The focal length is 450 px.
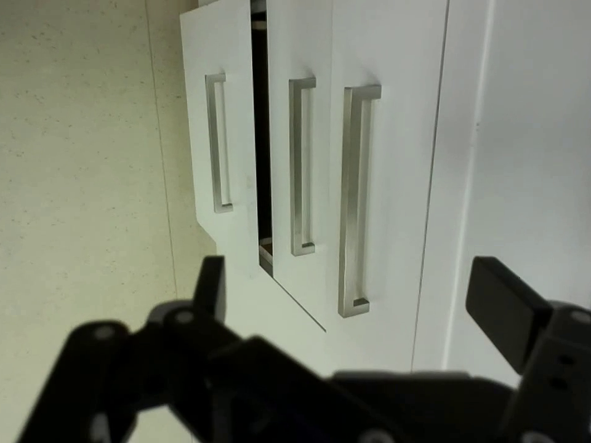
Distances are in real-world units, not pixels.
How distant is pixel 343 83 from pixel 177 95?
2.571ft

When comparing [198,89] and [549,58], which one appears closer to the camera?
[549,58]

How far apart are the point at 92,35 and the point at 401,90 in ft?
2.927

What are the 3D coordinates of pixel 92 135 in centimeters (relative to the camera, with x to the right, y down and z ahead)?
(-50.4, -21.3, 108.3)

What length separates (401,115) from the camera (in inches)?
15.72

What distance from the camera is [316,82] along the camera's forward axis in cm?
56.6

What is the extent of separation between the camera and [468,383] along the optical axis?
0.098m

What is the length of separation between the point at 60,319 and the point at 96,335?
4.208ft

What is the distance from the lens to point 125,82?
3.535 feet

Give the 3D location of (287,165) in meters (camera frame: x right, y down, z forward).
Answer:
(-0.013, -0.084, 0.677)

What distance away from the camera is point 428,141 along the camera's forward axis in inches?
14.76

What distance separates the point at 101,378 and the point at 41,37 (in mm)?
1117

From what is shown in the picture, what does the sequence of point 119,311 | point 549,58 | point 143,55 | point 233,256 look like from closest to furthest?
point 549,58, point 233,256, point 143,55, point 119,311

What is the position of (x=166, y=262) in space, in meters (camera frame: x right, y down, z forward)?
(-0.380, 0.121, 1.302)

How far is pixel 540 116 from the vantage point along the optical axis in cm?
37.4

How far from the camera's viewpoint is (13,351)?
3.856 ft

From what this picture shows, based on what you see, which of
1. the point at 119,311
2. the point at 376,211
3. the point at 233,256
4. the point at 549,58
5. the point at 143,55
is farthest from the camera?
the point at 119,311

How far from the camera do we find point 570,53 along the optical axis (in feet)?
1.211

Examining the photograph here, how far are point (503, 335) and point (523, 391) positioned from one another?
6.2cm

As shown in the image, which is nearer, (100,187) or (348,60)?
(348,60)

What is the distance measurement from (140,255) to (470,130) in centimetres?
109.1

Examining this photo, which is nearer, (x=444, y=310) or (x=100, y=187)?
(x=444, y=310)

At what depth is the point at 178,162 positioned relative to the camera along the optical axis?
3.972 ft
